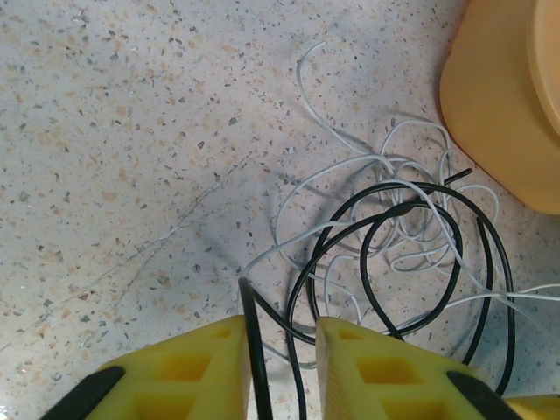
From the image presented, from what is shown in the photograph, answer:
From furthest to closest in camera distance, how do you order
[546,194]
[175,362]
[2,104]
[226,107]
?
[546,194] → [226,107] → [2,104] → [175,362]

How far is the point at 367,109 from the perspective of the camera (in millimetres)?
187

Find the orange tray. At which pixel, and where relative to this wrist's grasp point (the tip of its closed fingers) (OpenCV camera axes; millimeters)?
[499,105], offset (108, -86, 74)

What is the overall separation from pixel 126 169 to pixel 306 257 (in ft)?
0.294

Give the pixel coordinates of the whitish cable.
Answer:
[350,161]

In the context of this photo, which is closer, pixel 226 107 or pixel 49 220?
pixel 49 220

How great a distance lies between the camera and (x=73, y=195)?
0.128 metres

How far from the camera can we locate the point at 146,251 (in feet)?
0.450

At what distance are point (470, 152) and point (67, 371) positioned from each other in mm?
232

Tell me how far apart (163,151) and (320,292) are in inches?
3.87

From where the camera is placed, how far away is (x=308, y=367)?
16.2 centimetres

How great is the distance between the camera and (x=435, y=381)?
0.061m

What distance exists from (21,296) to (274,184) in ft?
0.353

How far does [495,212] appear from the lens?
0.224m

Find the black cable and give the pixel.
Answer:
[252,319]

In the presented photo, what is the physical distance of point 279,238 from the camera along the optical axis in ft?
0.528

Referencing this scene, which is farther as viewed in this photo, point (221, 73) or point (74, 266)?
point (221, 73)

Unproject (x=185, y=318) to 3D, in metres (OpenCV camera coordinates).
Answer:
(-0.039, 0.046, 0.141)

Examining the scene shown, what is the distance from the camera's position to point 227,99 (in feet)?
0.511

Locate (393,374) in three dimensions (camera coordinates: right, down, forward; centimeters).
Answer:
(2.4, 3.4, 7.1)
